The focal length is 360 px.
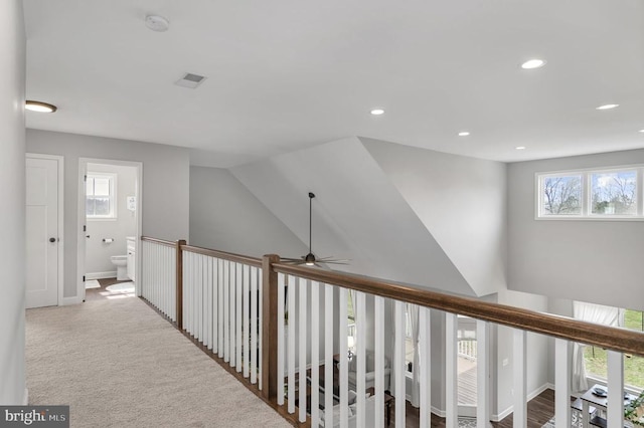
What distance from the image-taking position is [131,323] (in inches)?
153

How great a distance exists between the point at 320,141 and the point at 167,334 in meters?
3.12

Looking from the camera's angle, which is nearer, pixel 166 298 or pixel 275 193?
pixel 166 298

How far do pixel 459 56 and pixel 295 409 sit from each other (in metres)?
2.56

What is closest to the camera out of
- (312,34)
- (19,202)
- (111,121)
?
(19,202)

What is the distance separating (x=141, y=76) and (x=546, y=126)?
14.1 ft

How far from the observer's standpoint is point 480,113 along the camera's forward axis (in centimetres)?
373

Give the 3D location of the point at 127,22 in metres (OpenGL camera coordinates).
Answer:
(-1.13, 1.11, -2.09)

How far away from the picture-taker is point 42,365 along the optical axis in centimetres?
276

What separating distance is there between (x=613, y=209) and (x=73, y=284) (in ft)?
27.6

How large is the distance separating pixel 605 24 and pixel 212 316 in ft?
11.1

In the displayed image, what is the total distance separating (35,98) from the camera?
11.3ft

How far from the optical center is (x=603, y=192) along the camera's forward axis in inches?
242

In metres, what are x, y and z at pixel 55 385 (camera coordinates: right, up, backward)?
(-1.81, -1.17, -2.45)

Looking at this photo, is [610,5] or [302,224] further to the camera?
[302,224]

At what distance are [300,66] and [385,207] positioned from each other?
3.48m

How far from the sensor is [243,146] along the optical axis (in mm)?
5617

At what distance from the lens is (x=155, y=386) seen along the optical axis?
8.07ft

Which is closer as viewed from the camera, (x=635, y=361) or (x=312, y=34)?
(x=312, y=34)

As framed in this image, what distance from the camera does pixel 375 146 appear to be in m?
4.97

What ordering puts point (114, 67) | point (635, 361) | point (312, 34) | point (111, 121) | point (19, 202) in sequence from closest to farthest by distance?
1. point (19, 202)
2. point (312, 34)
3. point (114, 67)
4. point (111, 121)
5. point (635, 361)

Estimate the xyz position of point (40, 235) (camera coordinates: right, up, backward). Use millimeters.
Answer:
(-3639, -280, -4656)

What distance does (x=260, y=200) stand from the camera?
833cm
